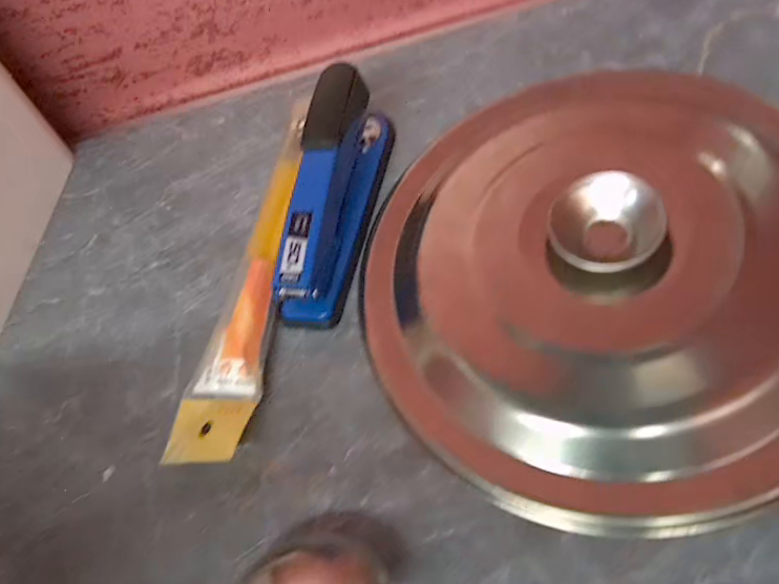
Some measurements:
Before I go further, how long is the blue stapler at pixel [344, 140]? Answer in a sentence.
At its longest, the blue stapler at pixel [344, 140] measures roughly 14.6 centimetres.

Work out how far the round steel lid at pixel [638, 289] is from the camera's viewpoint. Answer in a sentence.
Relative to the camera, the round steel lid at pixel [638, 289] sits at a depth of 33.9 centimetres.

Q: distance between the round steel lid at pixel [638, 289] and the blue stapler at pixel [344, 140]? Answer in a sentence.
The segment joining the round steel lid at pixel [638, 289] and the blue stapler at pixel [344, 140] has a length of 17.9 centimetres.

